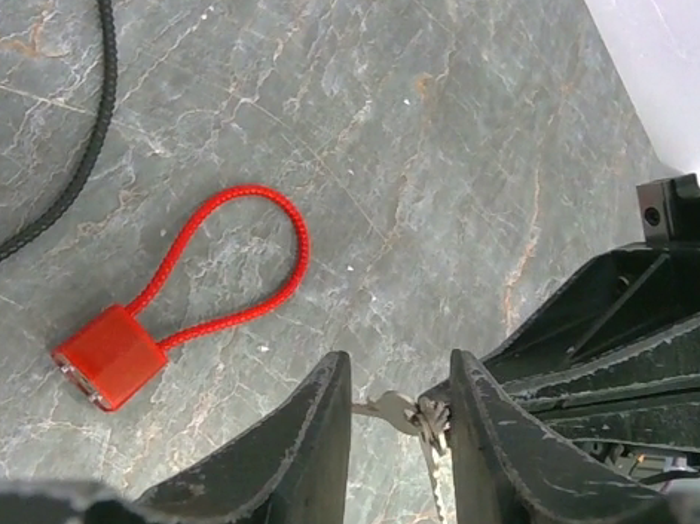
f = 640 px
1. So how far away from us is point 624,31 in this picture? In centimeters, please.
61.2 centimeters
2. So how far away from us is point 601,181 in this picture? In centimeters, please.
56.2 centimeters
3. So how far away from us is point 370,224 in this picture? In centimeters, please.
38.5 centimeters
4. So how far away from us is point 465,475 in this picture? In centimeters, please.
9.9 centimeters
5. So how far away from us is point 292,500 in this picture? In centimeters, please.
7.1 centimeters
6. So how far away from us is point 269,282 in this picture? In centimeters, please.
33.7 centimeters
